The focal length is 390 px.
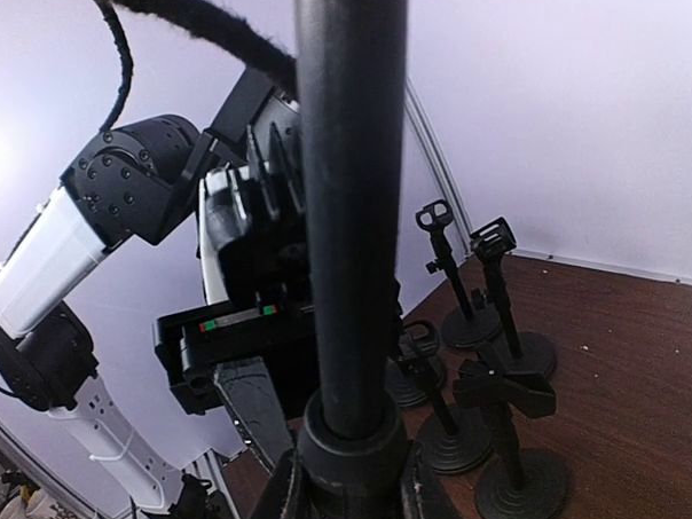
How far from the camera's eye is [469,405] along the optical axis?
0.890 ft

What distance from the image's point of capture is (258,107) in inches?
6.52

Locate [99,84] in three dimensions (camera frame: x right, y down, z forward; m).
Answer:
(-0.386, -0.273, 0.480)

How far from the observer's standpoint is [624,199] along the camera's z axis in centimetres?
50.6

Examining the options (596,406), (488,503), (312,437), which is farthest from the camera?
(596,406)

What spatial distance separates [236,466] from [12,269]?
0.524 metres

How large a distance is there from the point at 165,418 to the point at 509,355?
59.5 cm

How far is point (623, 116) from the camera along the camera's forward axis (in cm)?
43.2

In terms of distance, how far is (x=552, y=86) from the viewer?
50.3 centimetres

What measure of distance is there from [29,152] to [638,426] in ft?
2.978

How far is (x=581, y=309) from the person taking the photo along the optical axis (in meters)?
0.537

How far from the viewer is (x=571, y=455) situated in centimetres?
35.8

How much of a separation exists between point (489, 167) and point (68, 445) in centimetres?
95.8

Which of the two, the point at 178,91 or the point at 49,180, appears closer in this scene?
the point at 49,180

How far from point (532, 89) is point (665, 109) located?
22.2 centimetres

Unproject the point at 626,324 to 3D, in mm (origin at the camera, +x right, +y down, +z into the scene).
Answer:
(409, 96, 461)

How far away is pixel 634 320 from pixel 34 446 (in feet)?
3.323

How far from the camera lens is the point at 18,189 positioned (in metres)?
0.444

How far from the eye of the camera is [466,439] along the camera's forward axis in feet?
1.445

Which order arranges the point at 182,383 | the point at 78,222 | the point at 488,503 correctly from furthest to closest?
1. the point at 488,503
2. the point at 78,222
3. the point at 182,383

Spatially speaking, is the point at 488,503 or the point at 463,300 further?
the point at 463,300

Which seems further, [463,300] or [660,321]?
[463,300]

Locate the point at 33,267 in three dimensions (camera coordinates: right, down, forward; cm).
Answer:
(-22.4, 0.6, 21.6)
